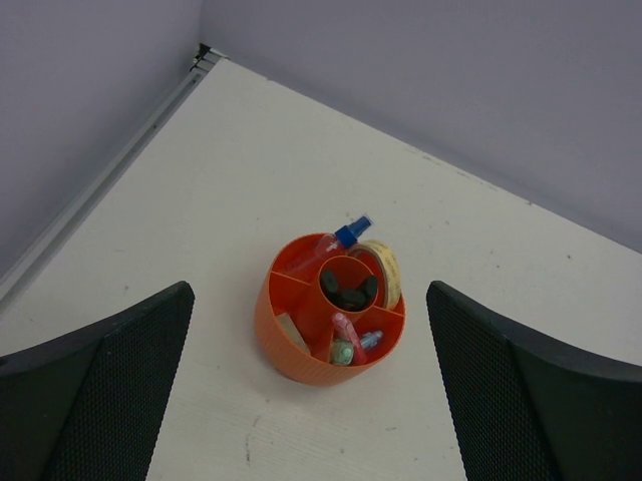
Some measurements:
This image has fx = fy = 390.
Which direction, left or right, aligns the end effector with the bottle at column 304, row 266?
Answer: left
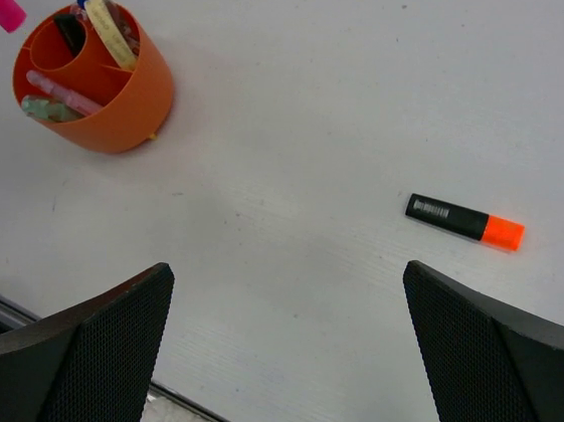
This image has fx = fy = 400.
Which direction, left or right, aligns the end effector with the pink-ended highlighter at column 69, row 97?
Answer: left
